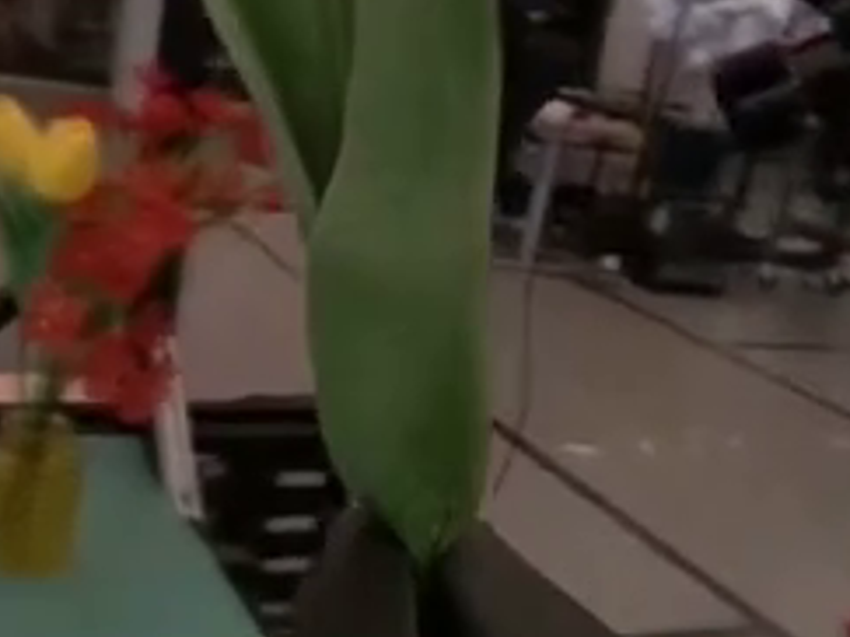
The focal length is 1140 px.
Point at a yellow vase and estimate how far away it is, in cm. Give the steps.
Pixel: (33, 495)
Edge pixels: (29, 404), (29, 575)
Size in pixels = 575 - 404 = 171 px
True size ~ 11.6 cm
Distance = focal length * true size / size in pixels = 1140 * 11.6 / 171 = 77.3 cm
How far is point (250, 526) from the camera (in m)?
1.039
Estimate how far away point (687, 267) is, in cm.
538.7
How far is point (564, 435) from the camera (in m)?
3.561
